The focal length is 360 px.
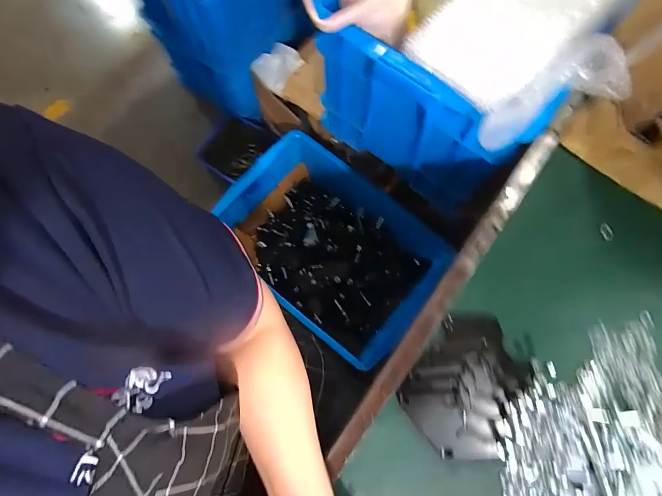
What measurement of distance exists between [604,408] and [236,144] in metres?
1.10

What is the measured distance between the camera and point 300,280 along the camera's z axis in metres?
0.96

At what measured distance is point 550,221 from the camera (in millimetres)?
450

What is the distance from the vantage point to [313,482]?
32.4cm

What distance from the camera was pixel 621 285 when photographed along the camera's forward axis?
1.407ft

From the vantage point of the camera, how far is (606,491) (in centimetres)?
36.7

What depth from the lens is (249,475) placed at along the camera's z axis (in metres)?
0.53

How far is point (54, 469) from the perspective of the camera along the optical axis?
0.565ft

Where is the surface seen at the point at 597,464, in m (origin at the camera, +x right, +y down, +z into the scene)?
(0.281, 0.228, 0.378)

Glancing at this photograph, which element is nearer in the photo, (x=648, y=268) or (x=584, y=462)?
(x=584, y=462)

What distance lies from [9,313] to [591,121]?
2.020 feet

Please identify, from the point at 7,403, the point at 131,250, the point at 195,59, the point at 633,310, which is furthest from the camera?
the point at 195,59

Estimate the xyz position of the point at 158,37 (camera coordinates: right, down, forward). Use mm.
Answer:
(-515, -630, 1070)

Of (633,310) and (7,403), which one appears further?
(633,310)

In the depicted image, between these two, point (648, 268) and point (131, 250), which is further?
point (648, 268)

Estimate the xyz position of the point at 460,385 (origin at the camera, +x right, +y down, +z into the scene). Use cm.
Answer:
(14.1, 14.9, 38.9)

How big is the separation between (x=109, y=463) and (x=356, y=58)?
21.22 inches

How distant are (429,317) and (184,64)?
1.10 metres

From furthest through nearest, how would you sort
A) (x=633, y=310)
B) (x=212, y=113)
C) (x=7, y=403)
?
(x=212, y=113) → (x=633, y=310) → (x=7, y=403)

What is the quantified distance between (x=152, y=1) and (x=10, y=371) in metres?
1.08

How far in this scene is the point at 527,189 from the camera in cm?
46.3

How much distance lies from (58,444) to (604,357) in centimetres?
50.8

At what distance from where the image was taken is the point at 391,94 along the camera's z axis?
55.2 centimetres
